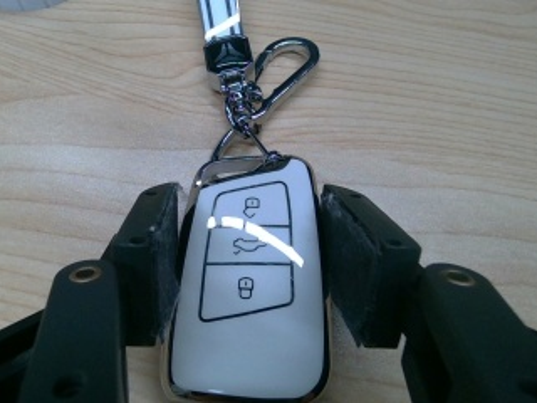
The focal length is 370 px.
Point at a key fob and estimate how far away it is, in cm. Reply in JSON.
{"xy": [245, 348], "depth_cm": 7.8}
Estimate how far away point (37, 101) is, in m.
0.13
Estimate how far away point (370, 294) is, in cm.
7.3
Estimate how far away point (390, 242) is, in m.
0.07
